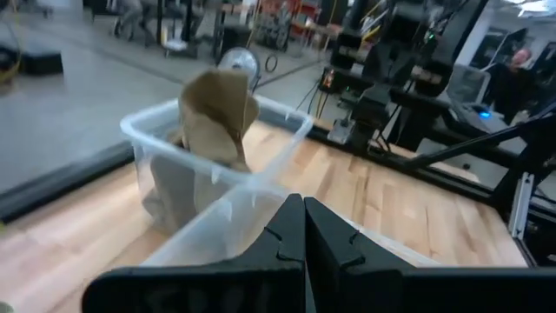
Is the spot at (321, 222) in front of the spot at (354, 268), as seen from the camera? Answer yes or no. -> no
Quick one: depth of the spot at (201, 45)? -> roughly 164.6 inches
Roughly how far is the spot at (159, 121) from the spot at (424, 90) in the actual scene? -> roughly 17.2 inches
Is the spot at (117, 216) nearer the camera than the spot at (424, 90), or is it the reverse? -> the spot at (117, 216)
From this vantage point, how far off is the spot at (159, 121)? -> roughly 16.8 inches
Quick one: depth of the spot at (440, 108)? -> roughly 38.6 inches
